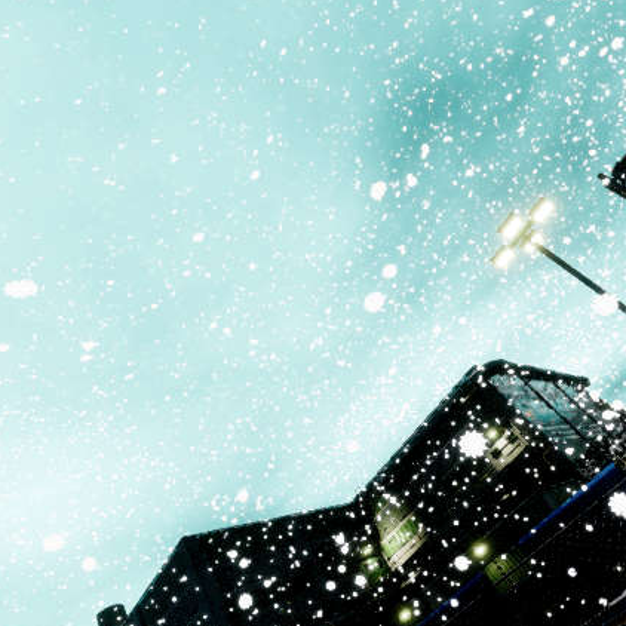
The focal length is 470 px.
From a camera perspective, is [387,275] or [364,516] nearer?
[387,275]

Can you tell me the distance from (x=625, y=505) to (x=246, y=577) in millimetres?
30973

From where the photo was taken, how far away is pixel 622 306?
43.2ft

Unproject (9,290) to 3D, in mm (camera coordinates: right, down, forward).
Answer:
(-1151, -72, 1874)

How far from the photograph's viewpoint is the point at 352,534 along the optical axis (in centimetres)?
3648

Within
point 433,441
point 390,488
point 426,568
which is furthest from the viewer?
point 390,488

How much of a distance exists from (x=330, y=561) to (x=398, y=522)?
21.6ft

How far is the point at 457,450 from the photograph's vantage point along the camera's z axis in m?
33.6

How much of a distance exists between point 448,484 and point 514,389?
881 centimetres

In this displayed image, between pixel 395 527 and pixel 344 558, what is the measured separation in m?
4.91

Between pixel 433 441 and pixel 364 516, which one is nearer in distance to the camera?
pixel 433 441

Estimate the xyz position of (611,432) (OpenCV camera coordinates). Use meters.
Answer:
(26.95, 10.92, 40.76)

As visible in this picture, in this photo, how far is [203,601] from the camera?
1014 inches

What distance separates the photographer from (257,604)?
27092 mm

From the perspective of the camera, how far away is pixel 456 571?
23955mm

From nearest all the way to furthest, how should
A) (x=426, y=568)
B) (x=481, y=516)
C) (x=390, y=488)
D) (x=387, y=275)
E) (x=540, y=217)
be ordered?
1. (x=387, y=275)
2. (x=540, y=217)
3. (x=481, y=516)
4. (x=426, y=568)
5. (x=390, y=488)

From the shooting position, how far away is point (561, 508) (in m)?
13.8

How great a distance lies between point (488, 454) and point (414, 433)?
6.18 meters

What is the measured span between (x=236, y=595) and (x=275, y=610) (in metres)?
2.64

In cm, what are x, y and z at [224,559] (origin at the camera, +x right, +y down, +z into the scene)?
(-551, 1569, 2854)

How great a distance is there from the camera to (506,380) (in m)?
36.1

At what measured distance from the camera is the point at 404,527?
3541 centimetres

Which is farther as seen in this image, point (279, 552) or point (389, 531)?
point (389, 531)
